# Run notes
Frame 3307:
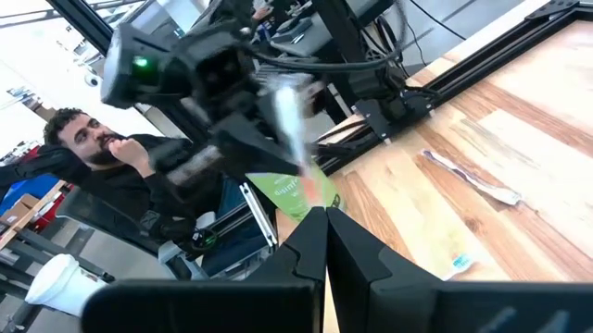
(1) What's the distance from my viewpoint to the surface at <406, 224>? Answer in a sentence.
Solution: The distance from the camera to the surface at <406, 224> comes out to 489 millimetres.
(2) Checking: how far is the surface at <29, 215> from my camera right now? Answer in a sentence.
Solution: Looking through the camera, the surface at <29, 215> is about 2731 millimetres away.
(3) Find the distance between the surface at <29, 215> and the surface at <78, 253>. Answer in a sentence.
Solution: Measured point to point, the surface at <29, 215> and the surface at <78, 253> are 624 millimetres apart.
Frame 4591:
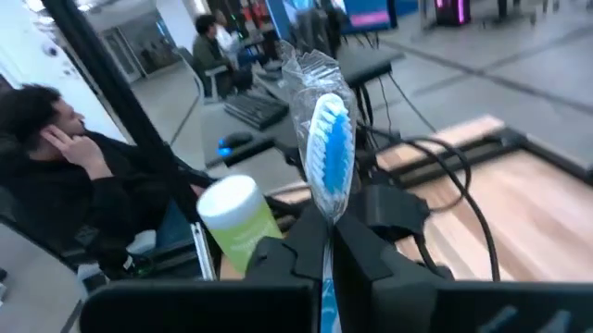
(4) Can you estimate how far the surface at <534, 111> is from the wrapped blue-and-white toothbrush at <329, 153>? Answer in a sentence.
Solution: The real-world distance between the wrapped blue-and-white toothbrush at <329, 153> and the surface at <534, 111> is approximately 2796 millimetres.
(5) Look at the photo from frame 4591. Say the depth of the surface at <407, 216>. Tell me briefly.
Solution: The depth of the surface at <407, 216> is 232 millimetres.
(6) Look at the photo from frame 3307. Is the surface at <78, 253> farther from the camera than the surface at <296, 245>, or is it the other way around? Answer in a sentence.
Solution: Looking at the surface at <78, 253> and the surface at <296, 245>, the one further back is the surface at <78, 253>.
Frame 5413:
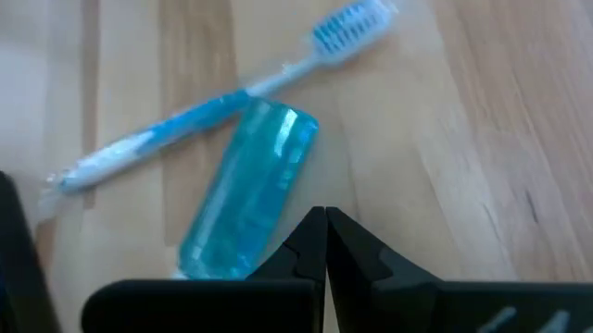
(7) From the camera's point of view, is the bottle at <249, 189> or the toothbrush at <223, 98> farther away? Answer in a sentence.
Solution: Between the bottle at <249, 189> and the toothbrush at <223, 98>, the one that lies farther from the camera is the toothbrush.
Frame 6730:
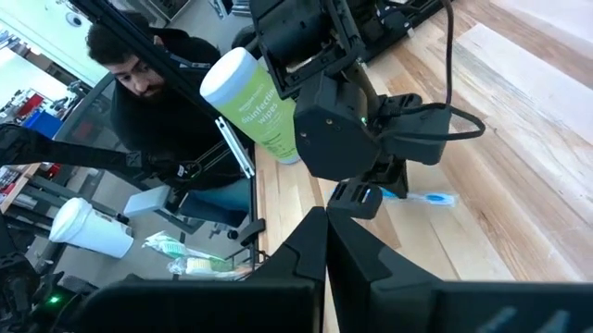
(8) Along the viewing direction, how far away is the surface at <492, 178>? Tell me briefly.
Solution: The camera depth at the surface at <492, 178> is 346 millimetres.
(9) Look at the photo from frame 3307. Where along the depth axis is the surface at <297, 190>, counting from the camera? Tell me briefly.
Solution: The surface at <297, 190> is at a depth of 513 millimetres.
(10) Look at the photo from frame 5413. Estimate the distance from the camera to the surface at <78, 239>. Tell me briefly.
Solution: The surface at <78, 239> is at a depth of 155 millimetres.
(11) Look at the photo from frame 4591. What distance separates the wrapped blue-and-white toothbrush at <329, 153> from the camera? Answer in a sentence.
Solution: The image puts the wrapped blue-and-white toothbrush at <329, 153> at a depth of 90 millimetres.
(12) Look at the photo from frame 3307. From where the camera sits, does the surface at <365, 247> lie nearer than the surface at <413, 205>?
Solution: yep
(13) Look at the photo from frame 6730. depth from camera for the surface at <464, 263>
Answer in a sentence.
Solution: Along the camera's viewing axis, the surface at <464, 263> is 317 millimetres out.
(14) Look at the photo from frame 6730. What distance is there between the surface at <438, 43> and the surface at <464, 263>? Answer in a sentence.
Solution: Measured in 3D, the distance from the surface at <438, 43> to the surface at <464, 263> is 387 millimetres.
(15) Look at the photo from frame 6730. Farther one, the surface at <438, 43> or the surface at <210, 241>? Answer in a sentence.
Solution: Comparing the surface at <438, 43> with the surface at <210, 241>, the object at greater depth is the surface at <210, 241>.
